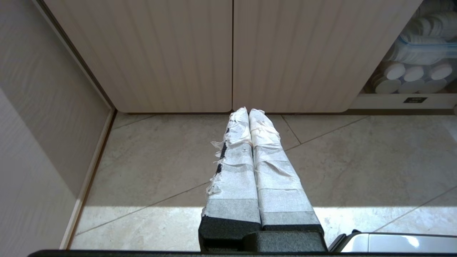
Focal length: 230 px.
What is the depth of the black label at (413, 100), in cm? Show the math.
Real size ≈ 7.0 cm
Edges: (405, 100), (425, 100)
Size in the image = 425 − 405 = 20 px
Depth = focal length × real size ÷ size in the image = 230 × 7.0 ÷ 20 = 80.5 cm
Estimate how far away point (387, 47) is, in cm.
61.1
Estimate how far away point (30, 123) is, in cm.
54.0
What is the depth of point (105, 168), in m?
0.787
